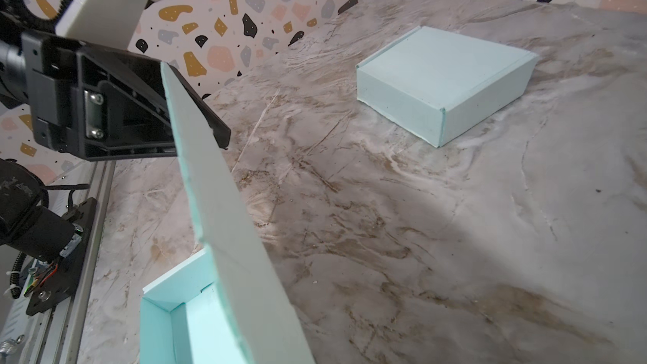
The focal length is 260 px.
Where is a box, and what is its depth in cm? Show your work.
Pixel: (439, 78)
Edges: (356, 69), (506, 104)
Apparent size = √((506 - 356)² + (104 - 69)²) = 154 px
Actual size ≈ 16.9 cm
Depth = focal length × actual size / apparent size = 260 × 16.9 / 154 = 28.5 cm
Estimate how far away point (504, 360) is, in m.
0.159
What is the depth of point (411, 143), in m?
0.287
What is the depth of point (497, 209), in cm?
21.3
